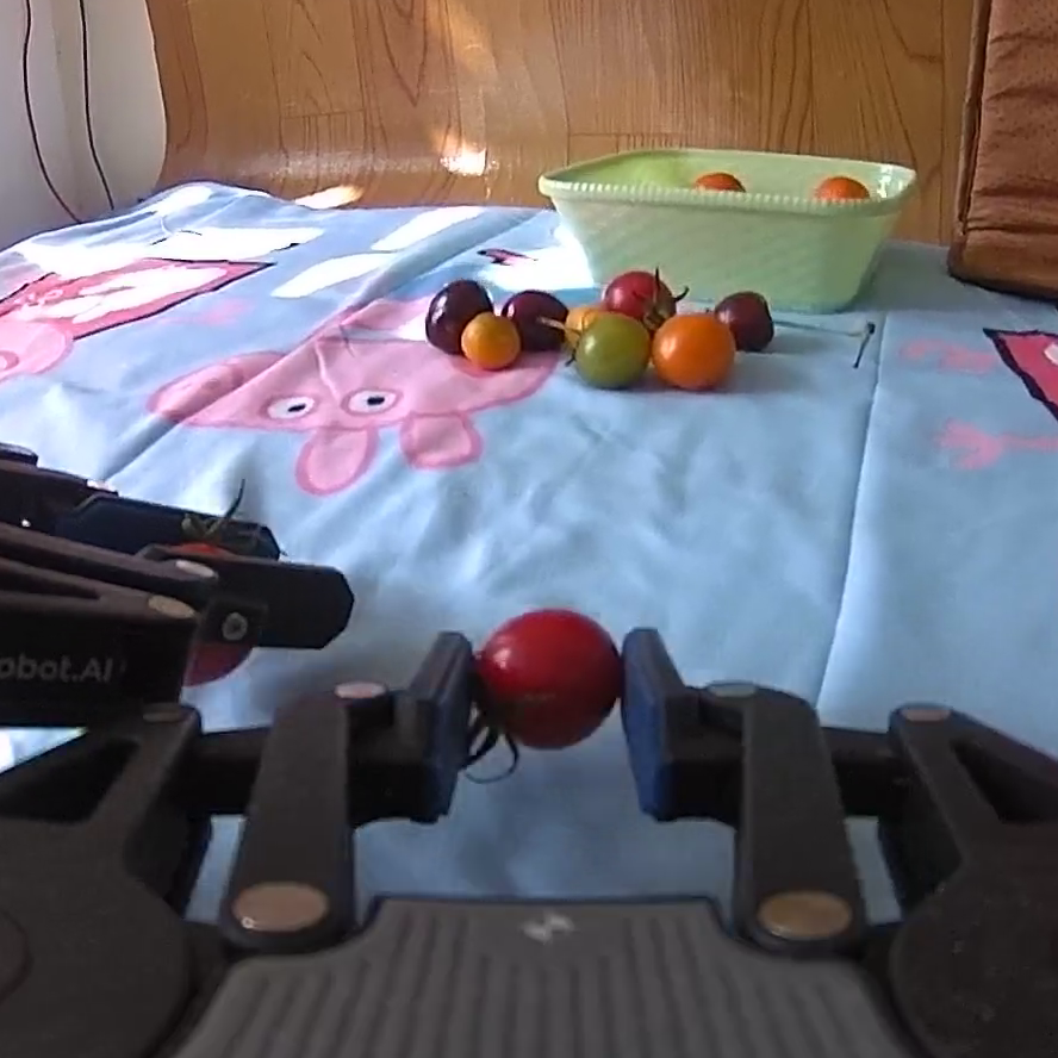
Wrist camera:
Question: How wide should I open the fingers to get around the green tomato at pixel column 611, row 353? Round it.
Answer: 3 cm

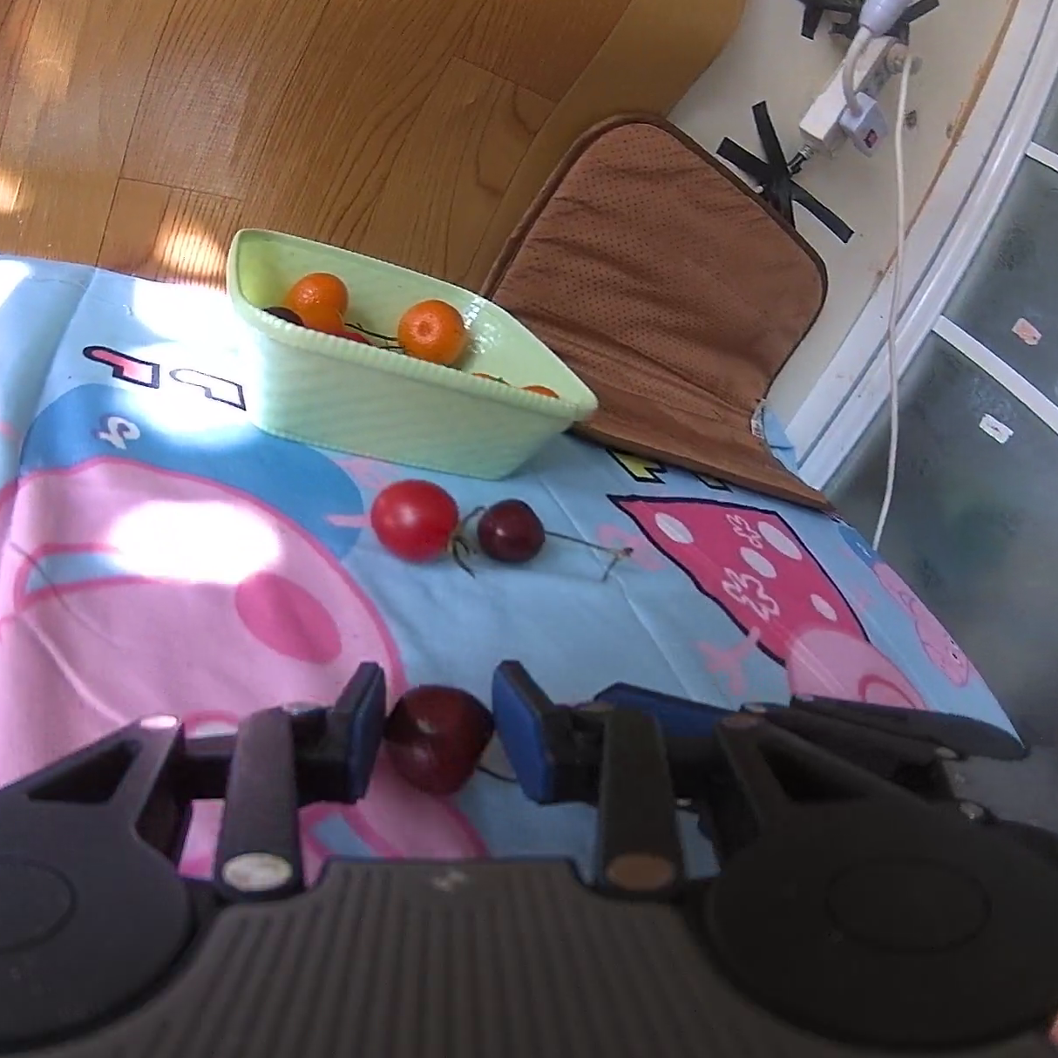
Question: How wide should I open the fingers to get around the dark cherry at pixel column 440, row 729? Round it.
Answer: 2 cm

